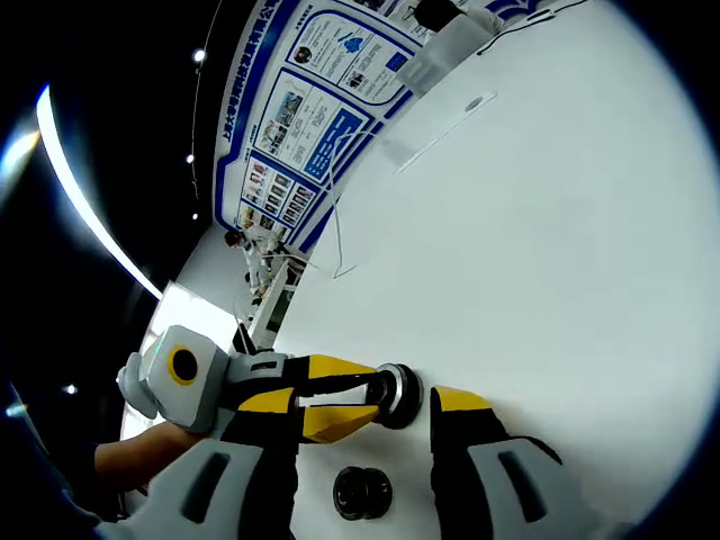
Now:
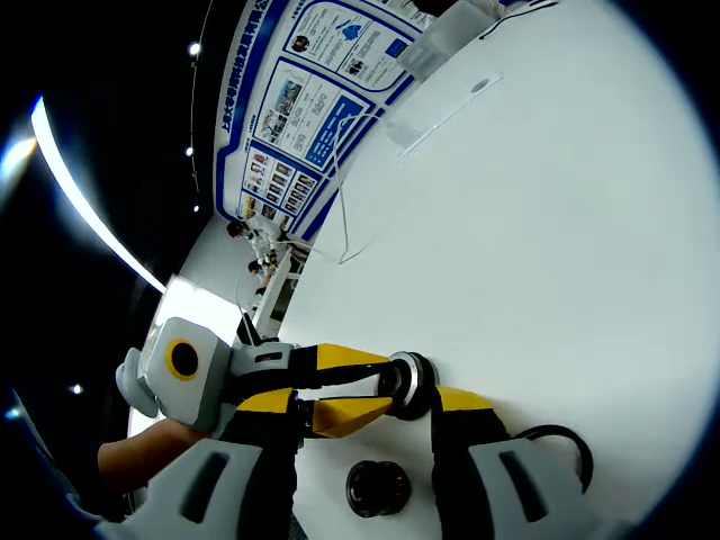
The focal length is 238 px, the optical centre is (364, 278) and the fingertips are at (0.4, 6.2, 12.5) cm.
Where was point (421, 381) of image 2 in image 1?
[406, 391]
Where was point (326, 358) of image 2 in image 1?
[318, 368]
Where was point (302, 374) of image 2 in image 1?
[295, 382]
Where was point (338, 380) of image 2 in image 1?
[328, 389]
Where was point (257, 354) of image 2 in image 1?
[253, 363]
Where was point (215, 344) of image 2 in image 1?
[213, 352]
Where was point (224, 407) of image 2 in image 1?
[221, 412]
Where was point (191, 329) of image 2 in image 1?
[191, 336]
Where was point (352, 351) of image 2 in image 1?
[342, 362]
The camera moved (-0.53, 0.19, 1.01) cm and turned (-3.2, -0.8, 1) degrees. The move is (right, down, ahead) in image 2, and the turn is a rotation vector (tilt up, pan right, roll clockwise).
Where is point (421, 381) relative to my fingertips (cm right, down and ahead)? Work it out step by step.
Match in image 1: (406, 391)
Lens distortion: too large to triangulate
Depth by eye ≈ 11.9 cm
Right of the camera ≈ 3.1 cm
Down from the camera ≈ 5.6 cm
Offset = (right, down, depth) - fingertips = (3.1, 5.6, 11.9) - (0.4, 6.2, 12.5) = (2.7, -0.6, -0.6) cm
Between the fingers? maybe
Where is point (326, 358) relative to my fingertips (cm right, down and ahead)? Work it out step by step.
Match in image 1: (318, 368)
Lens distortion: small
With the camera's turn undone = (318, 368) rotated by (3.2, 0.8, -1) degrees = (324, 354)
Parallax in y = 354 - 358 = -4 px, too small to triangulate
Depth by eye ≈ 14.4 cm
Right of the camera ≈ -2.4 cm
Down from the camera ≈ 5.1 cm
Offset = (right, down, depth) - fingertips = (-2.4, 5.1, 14.4) - (0.4, 6.2, 12.5) = (-2.8, -1.1, 1.9) cm
Between the fingers? no
